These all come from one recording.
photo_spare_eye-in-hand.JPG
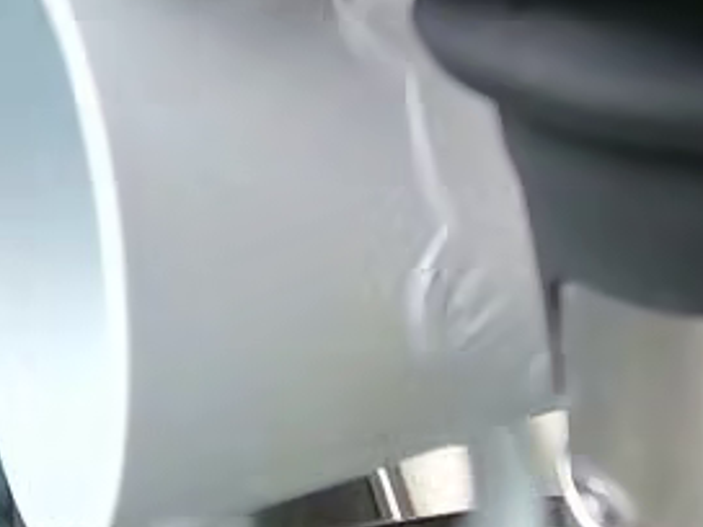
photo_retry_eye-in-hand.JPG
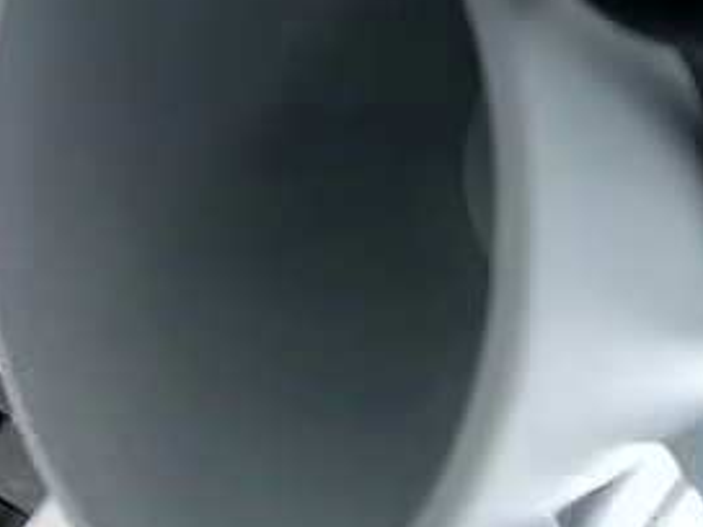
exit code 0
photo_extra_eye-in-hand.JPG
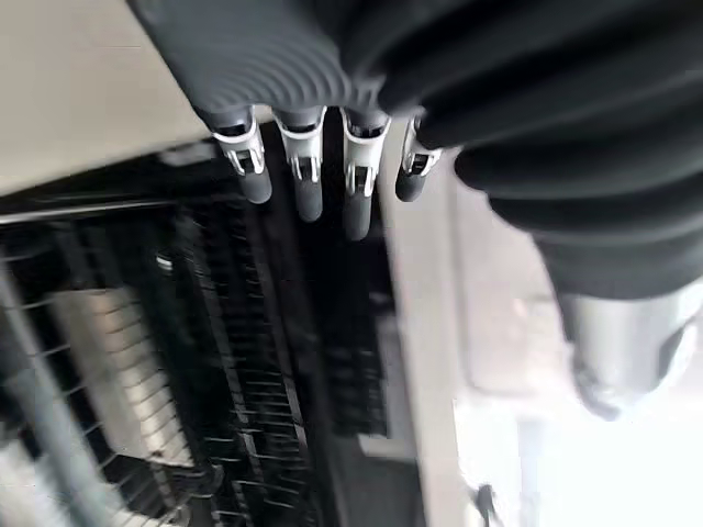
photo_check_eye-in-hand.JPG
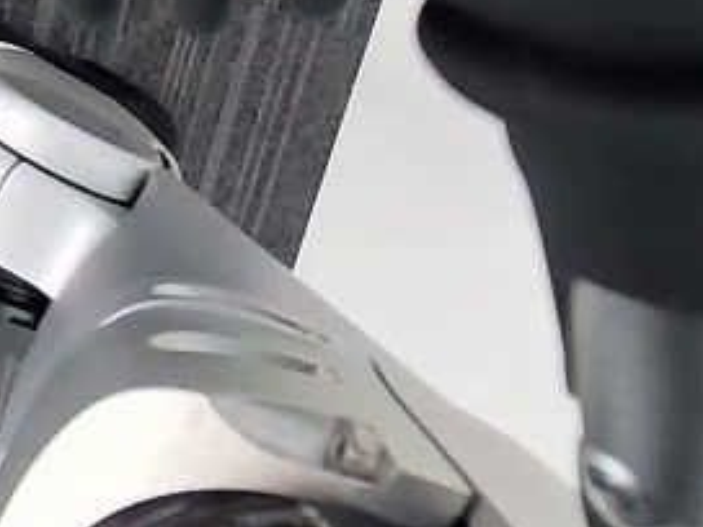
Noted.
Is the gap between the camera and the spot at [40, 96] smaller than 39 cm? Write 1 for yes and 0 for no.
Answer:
1
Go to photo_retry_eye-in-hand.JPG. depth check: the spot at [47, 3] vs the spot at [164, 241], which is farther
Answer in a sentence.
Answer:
For the spot at [47, 3] versus the spot at [164, 241], the deeper object is the spot at [164, 241].
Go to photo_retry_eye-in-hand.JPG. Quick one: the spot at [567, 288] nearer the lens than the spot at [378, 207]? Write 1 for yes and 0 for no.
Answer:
1
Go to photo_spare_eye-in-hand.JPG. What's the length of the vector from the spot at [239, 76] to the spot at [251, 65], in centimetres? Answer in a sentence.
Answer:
Taking depth into account, the spot at [239, 76] and the spot at [251, 65] are 0.3 cm apart.
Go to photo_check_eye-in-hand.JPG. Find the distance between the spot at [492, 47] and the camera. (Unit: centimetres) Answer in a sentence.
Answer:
The image puts the spot at [492, 47] at a depth of 6.9 cm.
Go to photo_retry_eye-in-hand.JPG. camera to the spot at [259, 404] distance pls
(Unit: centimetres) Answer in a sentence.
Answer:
From the lens, the spot at [259, 404] is about 12.1 cm away.
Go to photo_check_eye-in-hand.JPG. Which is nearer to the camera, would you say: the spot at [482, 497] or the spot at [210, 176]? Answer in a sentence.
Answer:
Weighing the spot at [482, 497] against the spot at [210, 176] for camera distance, the nearer is the spot at [482, 497].
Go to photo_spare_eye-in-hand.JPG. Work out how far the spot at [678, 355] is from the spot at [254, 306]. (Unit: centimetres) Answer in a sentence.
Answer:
A string stretched from the spot at [678, 355] to the spot at [254, 306] would measure 4.3 cm.
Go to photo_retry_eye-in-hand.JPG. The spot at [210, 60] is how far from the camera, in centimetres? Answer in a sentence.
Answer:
Measured from the camera, the spot at [210, 60] is 11.9 cm away.
